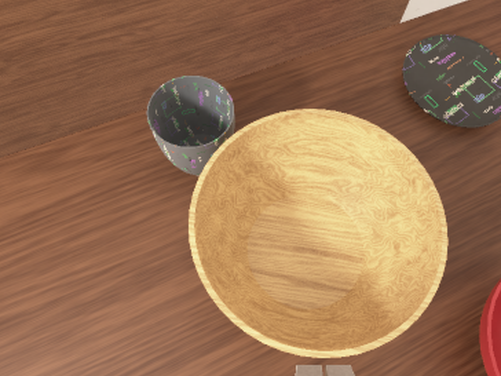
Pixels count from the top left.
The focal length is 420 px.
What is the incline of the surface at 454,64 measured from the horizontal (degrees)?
0

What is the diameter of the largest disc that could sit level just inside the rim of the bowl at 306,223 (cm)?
19

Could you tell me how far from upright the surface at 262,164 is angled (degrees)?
27

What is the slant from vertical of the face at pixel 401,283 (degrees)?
25

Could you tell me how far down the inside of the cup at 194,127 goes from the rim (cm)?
8

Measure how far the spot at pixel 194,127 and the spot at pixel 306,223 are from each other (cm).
16

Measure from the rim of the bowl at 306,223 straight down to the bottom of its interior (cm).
9

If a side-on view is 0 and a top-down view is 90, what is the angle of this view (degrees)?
66

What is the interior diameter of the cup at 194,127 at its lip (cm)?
7

